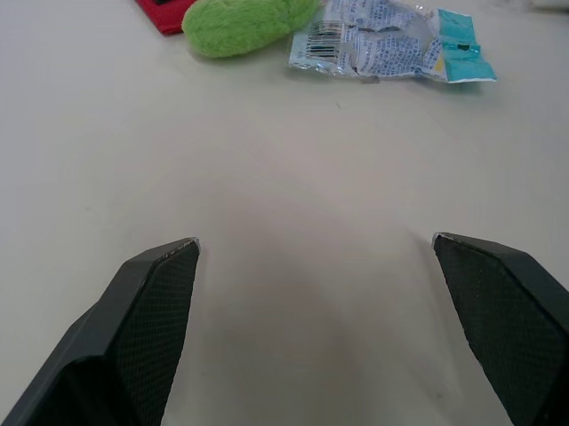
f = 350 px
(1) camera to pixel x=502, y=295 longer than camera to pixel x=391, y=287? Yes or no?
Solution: No.
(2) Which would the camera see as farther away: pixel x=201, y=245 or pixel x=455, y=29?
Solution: Pixel x=455, y=29.
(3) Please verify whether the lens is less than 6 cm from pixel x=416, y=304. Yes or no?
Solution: No.
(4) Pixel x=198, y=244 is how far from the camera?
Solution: About 10.7 cm.
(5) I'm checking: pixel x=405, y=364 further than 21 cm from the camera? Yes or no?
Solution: No.
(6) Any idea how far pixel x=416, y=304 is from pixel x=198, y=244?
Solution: About 6.5 cm.
